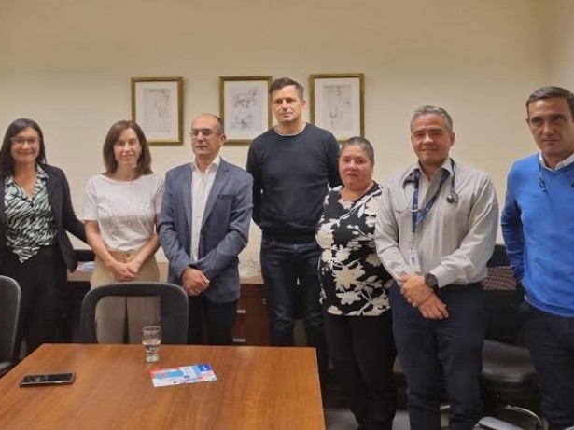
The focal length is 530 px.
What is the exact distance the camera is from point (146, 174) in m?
2.69

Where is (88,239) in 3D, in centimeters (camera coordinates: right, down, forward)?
(-101, 12, 262)

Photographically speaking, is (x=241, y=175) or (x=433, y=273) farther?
(x=241, y=175)

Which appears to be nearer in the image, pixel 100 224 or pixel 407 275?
pixel 407 275

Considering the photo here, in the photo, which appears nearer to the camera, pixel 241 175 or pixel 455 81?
pixel 241 175

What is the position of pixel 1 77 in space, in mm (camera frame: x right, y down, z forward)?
(-2153, -1036, 3824)

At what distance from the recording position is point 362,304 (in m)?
2.41

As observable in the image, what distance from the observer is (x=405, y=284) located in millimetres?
2151

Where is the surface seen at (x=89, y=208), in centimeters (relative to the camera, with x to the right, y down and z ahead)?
(-101, -3, 261)

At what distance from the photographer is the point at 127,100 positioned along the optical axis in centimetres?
386

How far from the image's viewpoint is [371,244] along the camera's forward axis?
94.4 inches

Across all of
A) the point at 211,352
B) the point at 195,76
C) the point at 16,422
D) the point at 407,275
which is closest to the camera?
the point at 16,422

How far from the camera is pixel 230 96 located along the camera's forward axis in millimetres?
3825

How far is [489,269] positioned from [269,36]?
7.16ft

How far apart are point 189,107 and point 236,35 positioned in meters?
0.63

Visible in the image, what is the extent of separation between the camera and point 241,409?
1378 mm

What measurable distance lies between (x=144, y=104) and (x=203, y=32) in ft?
2.25

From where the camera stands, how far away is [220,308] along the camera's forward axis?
2572 millimetres

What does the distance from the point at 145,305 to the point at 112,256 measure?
0.41m

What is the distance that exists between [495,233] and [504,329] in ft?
3.68

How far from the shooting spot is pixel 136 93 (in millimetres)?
3823

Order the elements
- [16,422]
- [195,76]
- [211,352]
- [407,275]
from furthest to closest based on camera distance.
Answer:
[195,76]
[407,275]
[211,352]
[16,422]

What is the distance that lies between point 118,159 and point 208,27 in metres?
1.67
